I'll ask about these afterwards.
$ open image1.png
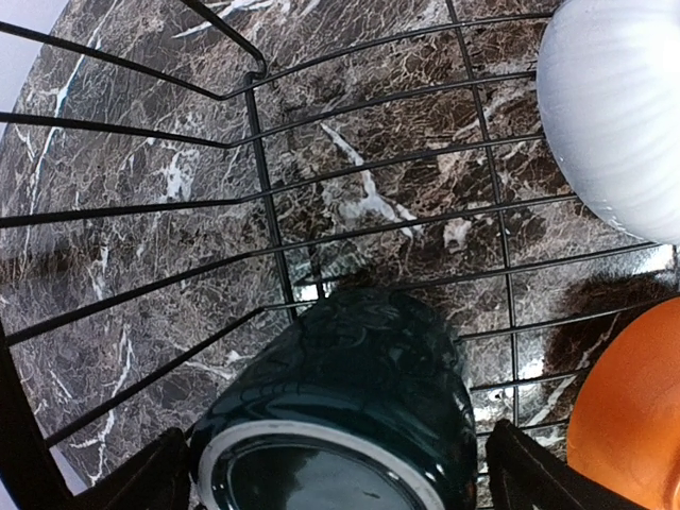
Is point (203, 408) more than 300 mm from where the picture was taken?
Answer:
No
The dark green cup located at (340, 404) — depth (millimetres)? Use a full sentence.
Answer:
The camera sees the dark green cup located at (340, 404) at a depth of 76 mm.
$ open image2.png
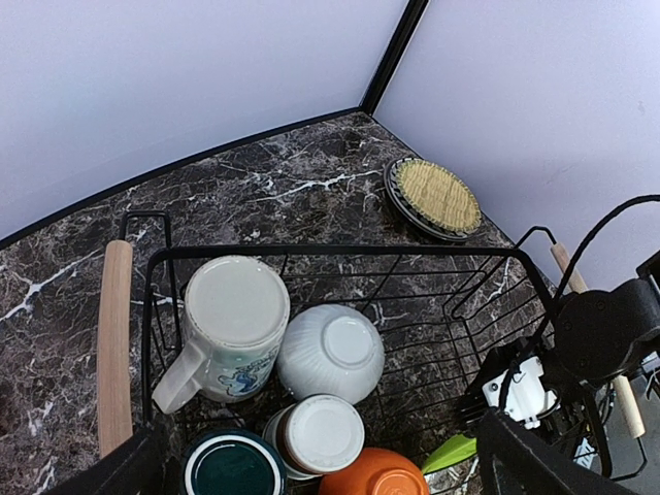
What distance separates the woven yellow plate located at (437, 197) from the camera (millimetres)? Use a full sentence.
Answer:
The image puts the woven yellow plate located at (437, 197) at a depth of 623 mm.
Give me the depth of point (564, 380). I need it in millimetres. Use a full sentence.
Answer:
The range from the camera to point (564, 380) is 236 mm.
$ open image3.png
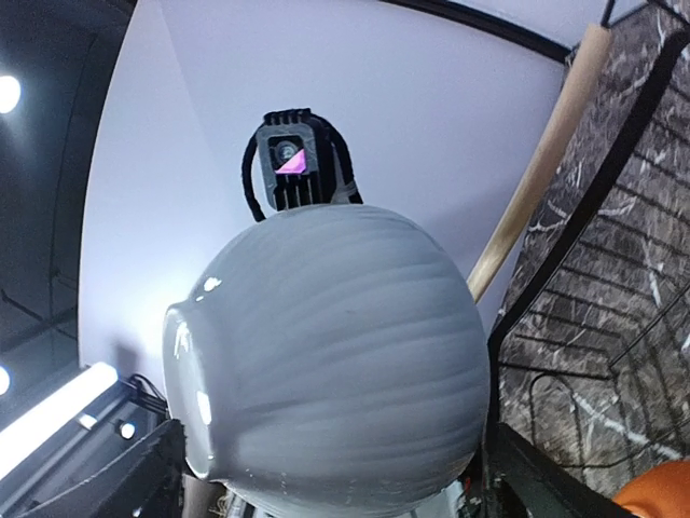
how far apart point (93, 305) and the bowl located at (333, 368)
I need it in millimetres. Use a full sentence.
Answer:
The bowl located at (333, 368) lies at a distance from point (93, 305) of about 927 mm.
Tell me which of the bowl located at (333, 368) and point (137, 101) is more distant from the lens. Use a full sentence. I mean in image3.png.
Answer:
Of the pair the bowl located at (333, 368) and point (137, 101), the one farther out is point (137, 101).
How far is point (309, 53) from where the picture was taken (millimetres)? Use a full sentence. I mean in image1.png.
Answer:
The range from the camera to point (309, 53) is 169 mm.
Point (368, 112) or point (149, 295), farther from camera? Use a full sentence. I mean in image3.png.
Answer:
When point (368, 112) and point (149, 295) are compared by camera distance, the farther is point (149, 295).
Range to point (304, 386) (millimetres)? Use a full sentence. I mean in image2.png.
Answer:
The depth of point (304, 386) is 323 mm.
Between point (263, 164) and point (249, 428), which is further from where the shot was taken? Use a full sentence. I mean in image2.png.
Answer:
In terms of distance to the camera, between point (249, 428) and point (263, 164) the larger belongs to point (263, 164).
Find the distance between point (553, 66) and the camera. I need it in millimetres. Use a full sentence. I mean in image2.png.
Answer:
Along the camera's viewing axis, point (553, 66) is 519 mm out.
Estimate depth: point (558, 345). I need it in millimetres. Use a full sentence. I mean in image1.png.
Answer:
By my estimate, point (558, 345) is 154 mm from the camera.
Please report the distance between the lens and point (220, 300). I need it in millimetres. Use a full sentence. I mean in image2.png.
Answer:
Relative to the camera, point (220, 300) sits at a depth of 235 mm.
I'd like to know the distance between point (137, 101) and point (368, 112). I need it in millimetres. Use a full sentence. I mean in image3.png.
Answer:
The direct distance between point (137, 101) and point (368, 112) works out to 498 mm.
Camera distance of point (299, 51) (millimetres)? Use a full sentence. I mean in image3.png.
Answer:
From the lens, point (299, 51) is about 635 mm away.
